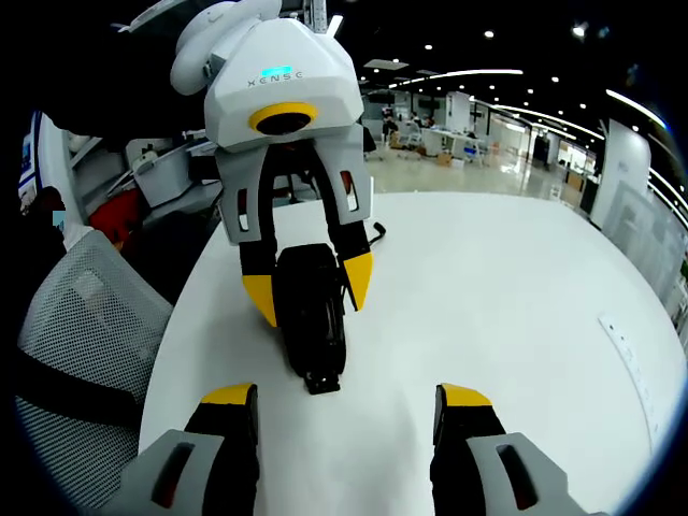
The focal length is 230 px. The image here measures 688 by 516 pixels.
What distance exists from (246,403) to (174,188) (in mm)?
1273

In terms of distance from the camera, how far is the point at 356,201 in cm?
13.9

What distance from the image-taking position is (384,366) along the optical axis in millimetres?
177

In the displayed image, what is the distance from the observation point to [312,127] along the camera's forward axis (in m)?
0.10

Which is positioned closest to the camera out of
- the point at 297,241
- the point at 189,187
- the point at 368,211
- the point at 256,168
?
the point at 256,168

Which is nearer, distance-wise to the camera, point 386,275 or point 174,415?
point 174,415

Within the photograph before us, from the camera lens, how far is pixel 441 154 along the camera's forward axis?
345.5 cm

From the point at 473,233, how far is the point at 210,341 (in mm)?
402

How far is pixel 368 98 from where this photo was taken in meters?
4.09

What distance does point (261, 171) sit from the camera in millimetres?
124

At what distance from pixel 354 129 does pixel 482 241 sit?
29.2 centimetres

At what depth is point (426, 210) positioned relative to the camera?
1.324 ft

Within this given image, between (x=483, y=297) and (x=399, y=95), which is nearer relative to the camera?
(x=483, y=297)

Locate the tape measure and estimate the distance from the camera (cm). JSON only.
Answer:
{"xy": [314, 324], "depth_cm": 14.8}

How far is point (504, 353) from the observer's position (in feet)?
0.56

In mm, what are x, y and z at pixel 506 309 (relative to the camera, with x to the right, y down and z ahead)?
(182, 39, 210)

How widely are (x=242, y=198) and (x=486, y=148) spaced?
18.197ft

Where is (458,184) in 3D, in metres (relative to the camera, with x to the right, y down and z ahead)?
(1.625, -1.307, 2.839)
